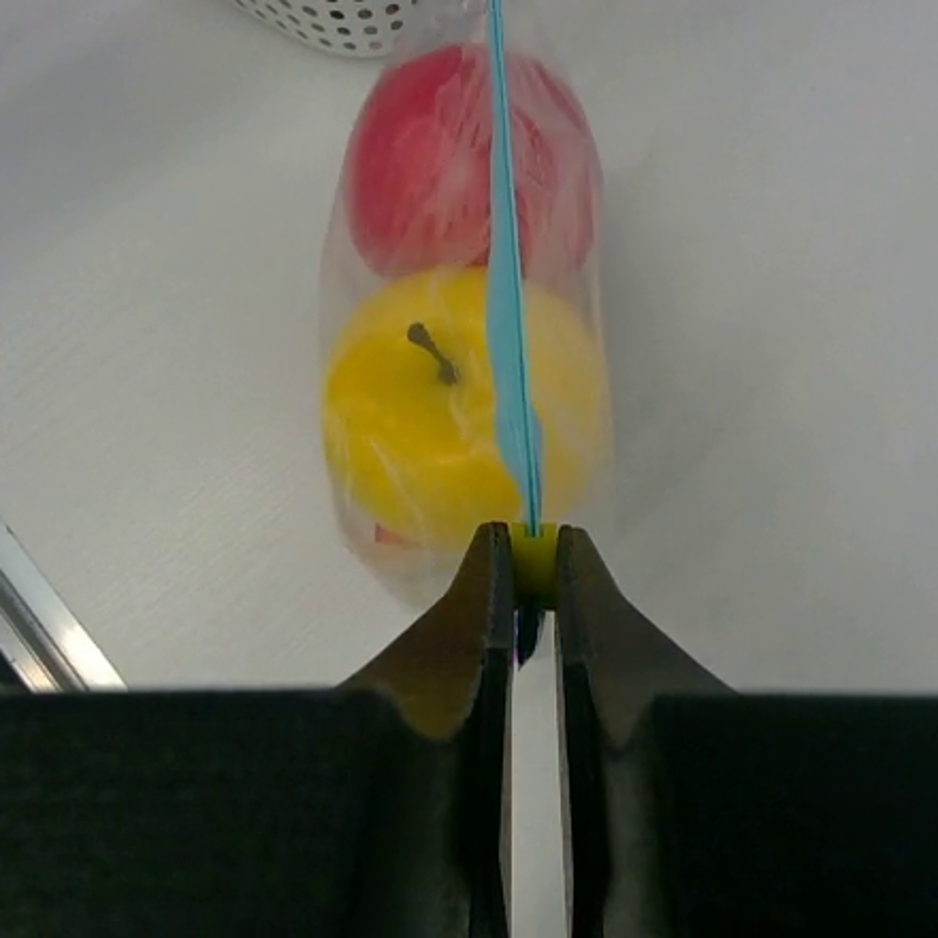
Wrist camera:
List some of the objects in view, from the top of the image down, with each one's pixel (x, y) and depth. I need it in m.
red apple: [418, 158]; 0.234 m
yellow apple: [408, 408]; 0.205 m

